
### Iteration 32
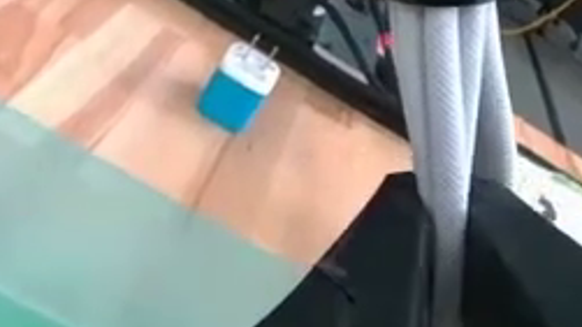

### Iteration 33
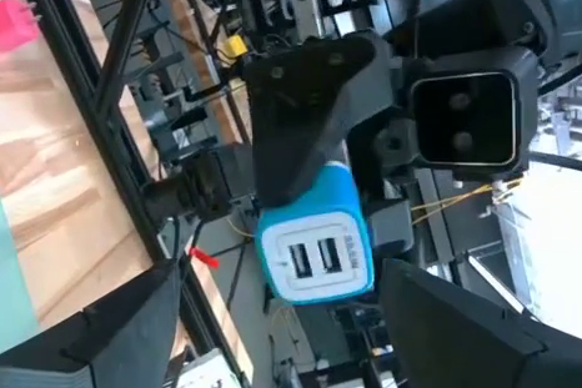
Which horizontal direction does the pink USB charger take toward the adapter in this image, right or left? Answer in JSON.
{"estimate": "right"}

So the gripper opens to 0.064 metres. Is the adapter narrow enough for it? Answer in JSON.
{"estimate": true}

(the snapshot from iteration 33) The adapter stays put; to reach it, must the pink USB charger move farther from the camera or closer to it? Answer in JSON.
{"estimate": "closer"}

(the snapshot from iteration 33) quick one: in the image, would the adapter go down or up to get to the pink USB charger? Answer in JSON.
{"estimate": "up"}

